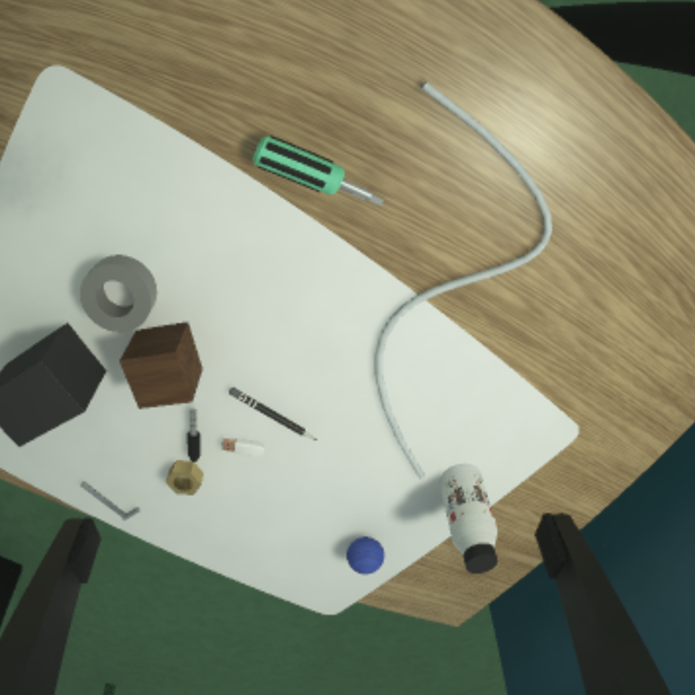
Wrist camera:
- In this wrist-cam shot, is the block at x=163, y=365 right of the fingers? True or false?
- false
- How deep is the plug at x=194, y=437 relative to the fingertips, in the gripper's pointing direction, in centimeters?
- 29.4cm more.
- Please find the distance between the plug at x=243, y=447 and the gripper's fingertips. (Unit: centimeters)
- 38.6cm away.
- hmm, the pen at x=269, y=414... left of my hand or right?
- Left, as far as I can tell.
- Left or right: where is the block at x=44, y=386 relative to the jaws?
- Left, I think.
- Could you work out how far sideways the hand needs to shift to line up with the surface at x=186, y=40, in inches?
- Maybe 3.3in to the left.
